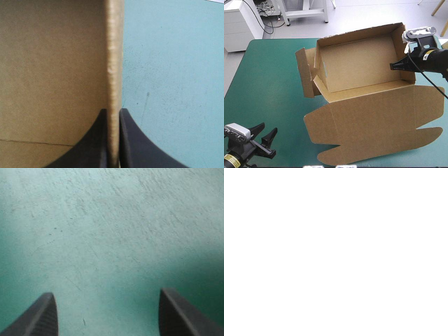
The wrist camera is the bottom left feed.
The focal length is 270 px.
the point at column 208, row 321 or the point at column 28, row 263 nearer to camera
point at column 208, row 321
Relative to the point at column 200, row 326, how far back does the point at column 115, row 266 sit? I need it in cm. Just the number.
25.8
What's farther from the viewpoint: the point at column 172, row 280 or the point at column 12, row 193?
point at column 12, row 193
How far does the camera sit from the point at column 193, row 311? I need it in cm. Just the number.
9.6
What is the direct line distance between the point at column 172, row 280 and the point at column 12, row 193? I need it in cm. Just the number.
28.6
